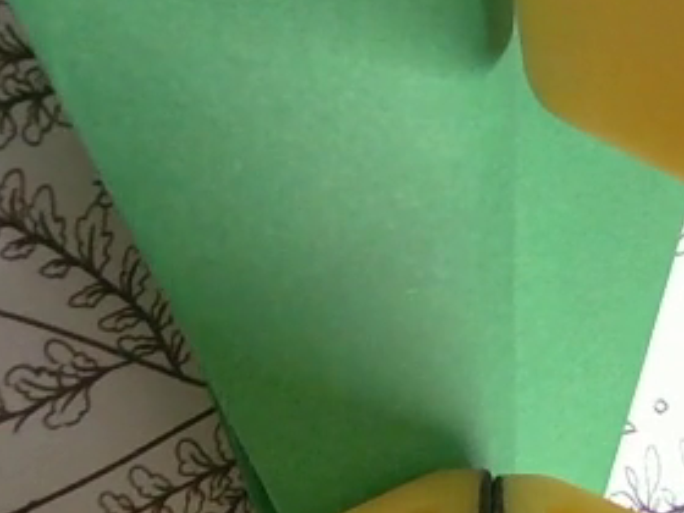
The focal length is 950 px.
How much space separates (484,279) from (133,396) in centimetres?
3.4

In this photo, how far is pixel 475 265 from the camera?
9.3cm

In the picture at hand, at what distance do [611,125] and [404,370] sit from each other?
33mm

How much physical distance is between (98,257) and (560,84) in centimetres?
4.2

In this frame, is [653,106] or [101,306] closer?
[653,106]

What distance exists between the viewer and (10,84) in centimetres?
7.9

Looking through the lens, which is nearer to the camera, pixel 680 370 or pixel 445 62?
pixel 445 62

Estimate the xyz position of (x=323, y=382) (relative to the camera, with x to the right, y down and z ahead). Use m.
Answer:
(-0.001, 0.012, 0.091)

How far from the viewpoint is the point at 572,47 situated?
0.07 m

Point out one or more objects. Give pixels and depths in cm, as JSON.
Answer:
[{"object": "paper", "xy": [294, 50], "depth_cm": 8.2}]

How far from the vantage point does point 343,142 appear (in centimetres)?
8.5

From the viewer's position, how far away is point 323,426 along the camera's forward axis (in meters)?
0.09

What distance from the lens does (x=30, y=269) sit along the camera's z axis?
8.2 centimetres

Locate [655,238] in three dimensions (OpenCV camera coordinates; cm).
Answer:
(3.9, -0.2, 11.6)

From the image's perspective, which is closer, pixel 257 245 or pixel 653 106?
pixel 653 106

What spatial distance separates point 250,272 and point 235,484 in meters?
0.02

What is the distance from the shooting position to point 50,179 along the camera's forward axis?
8.2 centimetres

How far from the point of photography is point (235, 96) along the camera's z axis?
0.271 ft
